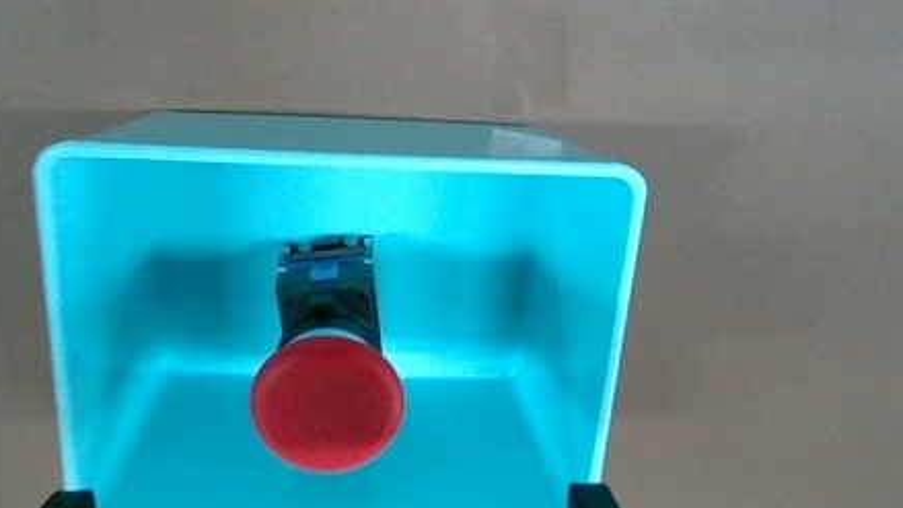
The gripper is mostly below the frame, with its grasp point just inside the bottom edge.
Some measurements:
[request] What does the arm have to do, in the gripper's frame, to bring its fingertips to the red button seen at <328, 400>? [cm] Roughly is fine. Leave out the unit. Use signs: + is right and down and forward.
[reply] [0, -1, 3]
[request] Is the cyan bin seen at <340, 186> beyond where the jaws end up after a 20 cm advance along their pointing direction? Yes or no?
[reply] No.
